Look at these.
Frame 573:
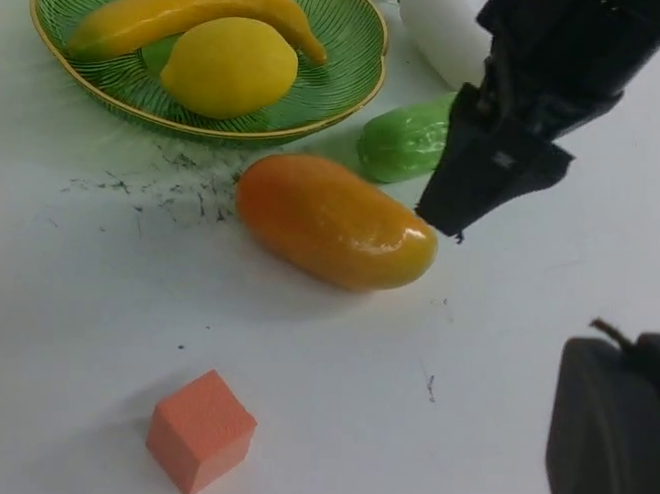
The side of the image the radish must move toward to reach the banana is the left.
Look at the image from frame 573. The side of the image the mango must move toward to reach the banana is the left.
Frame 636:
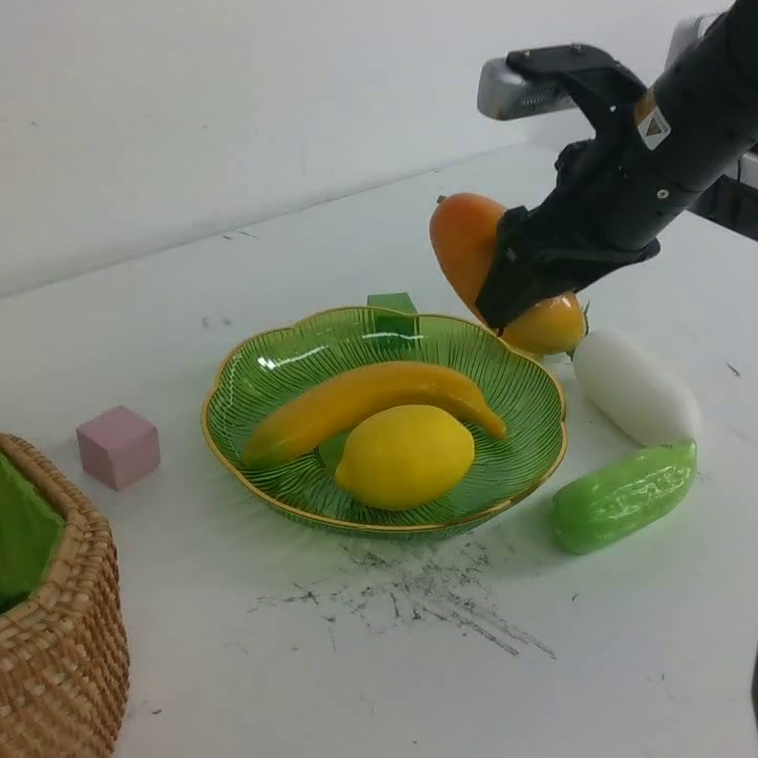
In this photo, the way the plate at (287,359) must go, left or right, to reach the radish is right.
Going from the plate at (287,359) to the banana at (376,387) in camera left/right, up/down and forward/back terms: 2.8 in right, 0.9 in down and 2.2 in back.
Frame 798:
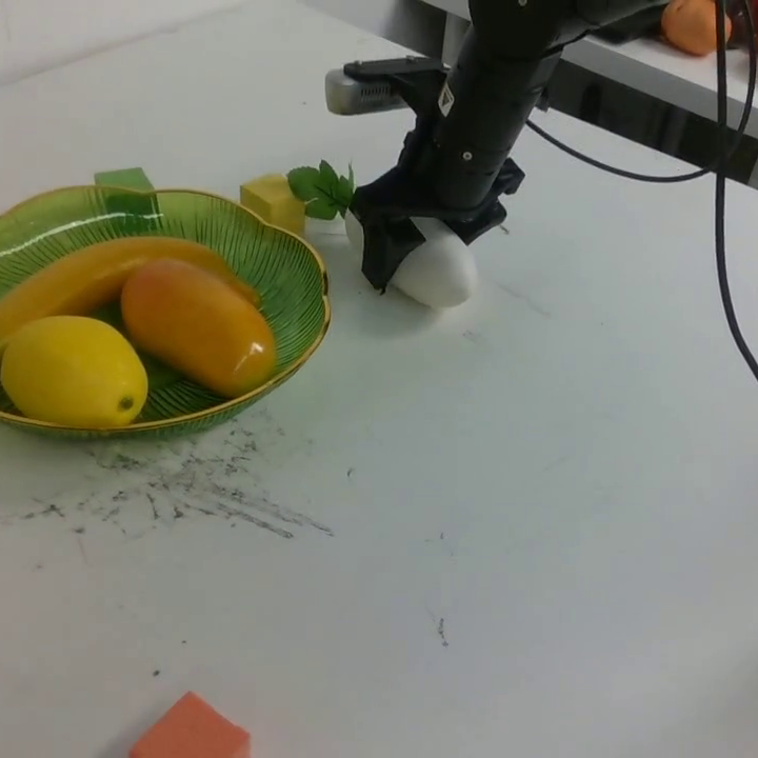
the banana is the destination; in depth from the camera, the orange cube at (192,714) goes farther
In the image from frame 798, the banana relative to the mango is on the left.
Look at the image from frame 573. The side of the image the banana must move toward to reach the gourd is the right.
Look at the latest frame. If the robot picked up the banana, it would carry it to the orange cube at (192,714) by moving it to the right in the frame.
